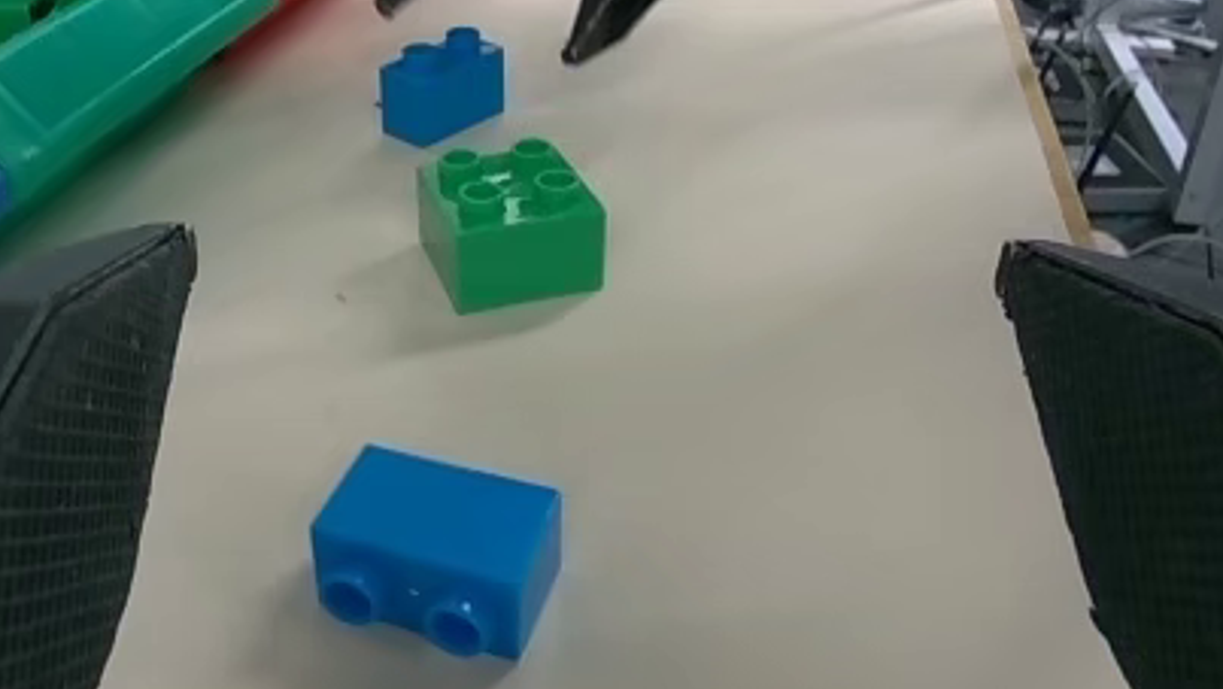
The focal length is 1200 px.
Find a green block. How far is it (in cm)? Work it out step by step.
Pixel: (511, 226)
Edge pixels: (423, 238), (603, 208)
Size in the image = sqrt((603 - 423)^2 + (238 - 208)^2) = 182 px
True size: about 3.9 cm
Depth = focal length * true size / size in the image = 1200 * 3.9 / 182 = 25.7 cm
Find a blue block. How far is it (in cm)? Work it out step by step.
Pixel: (444, 550)
Edge pixels: (312, 525), (551, 582)
Size in the image = sqrt((551 - 312)^2 + (582 - 525)^2) = 246 px
True size: about 3.5 cm
Depth = focal length * true size / size in the image = 1200 * 3.5 / 246 = 17.1 cm
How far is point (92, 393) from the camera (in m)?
0.078
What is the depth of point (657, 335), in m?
0.236
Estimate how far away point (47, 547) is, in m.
0.070
